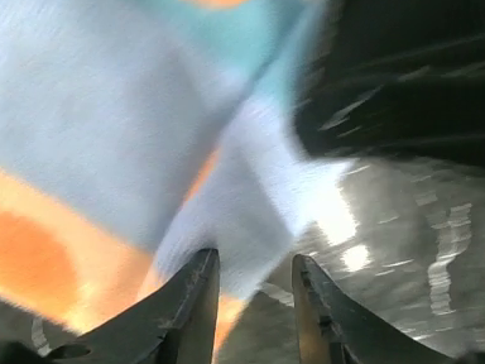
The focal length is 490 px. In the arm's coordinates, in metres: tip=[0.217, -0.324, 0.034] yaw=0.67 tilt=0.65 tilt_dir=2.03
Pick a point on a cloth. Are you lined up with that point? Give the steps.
Cloth: pixel (77, 67)
Spot straight below the gripper: (250, 259)
Gap right in the image ≈ -0.048 m
Gap up in the image ≈ 0.058 m
Image right, in the arm's axes = (cos(yaw), sin(yaw)) = (cos(0.67), sin(0.67)) = (0.784, 0.621)
Image up, in the arm's axes = (-sin(yaw), cos(yaw)) = (-0.621, 0.784)
Move = gap right * image right + gap up * image up = -0.048 * (0.784, 0.621) + 0.058 * (-0.621, 0.784) = (-0.074, 0.016) m
Goal = tip + move = (0.217, -0.324) + (-0.074, 0.016) = (0.143, -0.308) m
Distance to move = sqrt((-0.074)^2 + 0.016^2) = 0.076 m
Lined up (within 0.02 m)? 0.076 >= 0.02, so no
